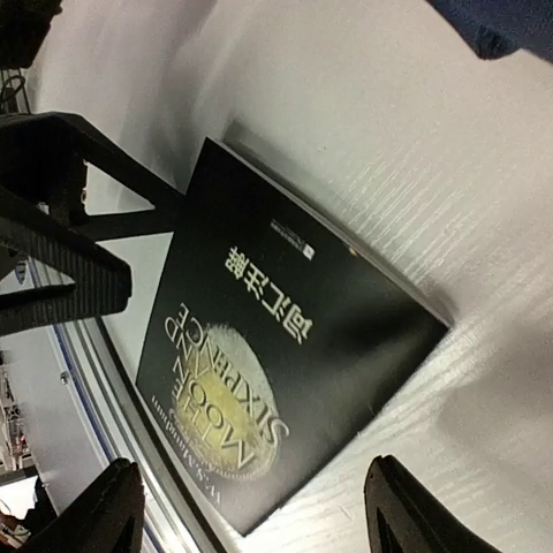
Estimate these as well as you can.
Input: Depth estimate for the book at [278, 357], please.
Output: Approximately 5.3 inches
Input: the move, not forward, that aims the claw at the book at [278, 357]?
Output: Right: 0.2 inches / up: 0.1 inches
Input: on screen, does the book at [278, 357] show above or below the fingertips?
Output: Above
